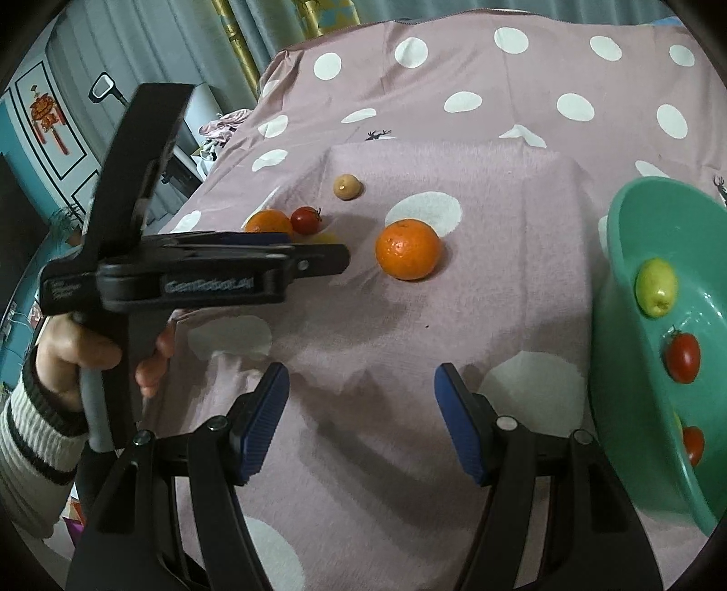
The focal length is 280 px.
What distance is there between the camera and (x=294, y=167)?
37.1 cm

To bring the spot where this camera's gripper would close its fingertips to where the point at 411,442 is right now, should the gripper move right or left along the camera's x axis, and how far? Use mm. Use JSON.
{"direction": "right", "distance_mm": 22}

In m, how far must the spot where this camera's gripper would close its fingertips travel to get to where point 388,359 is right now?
0.04

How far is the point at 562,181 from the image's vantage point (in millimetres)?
174

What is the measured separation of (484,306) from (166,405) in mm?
244

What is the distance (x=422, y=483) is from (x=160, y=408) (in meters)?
0.20

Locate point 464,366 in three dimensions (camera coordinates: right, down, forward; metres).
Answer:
(0.053, 0.037, 0.140)

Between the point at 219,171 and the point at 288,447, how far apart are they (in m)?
0.56

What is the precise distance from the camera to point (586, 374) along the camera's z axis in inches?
3.57

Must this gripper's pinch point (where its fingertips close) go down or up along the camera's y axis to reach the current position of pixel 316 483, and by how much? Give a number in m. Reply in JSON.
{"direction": "down", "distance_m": 0.054}

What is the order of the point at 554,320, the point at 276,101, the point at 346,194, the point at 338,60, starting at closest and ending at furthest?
1. the point at 554,320
2. the point at 346,194
3. the point at 338,60
4. the point at 276,101

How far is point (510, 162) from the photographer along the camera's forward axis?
8.60 inches

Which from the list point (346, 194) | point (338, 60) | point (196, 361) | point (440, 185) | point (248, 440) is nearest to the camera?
point (248, 440)

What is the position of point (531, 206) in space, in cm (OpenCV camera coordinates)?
(13.0, -7.1, 18.1)

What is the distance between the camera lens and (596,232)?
0.508 ft

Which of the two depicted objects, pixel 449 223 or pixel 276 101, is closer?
pixel 449 223

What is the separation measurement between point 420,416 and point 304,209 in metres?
0.21

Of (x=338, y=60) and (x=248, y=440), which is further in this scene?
(x=338, y=60)

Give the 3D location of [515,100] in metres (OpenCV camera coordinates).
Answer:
(0.248, -0.324, 0.325)

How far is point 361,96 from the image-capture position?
0.47 metres

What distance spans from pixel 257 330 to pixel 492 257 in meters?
0.18

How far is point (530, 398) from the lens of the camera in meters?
0.10

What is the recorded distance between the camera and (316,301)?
0.684 ft

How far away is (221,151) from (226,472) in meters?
0.73

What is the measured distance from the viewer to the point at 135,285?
75 millimetres

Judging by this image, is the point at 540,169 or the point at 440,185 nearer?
the point at 540,169

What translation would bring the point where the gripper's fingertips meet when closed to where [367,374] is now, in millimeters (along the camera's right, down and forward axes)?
(1, 9, 31)
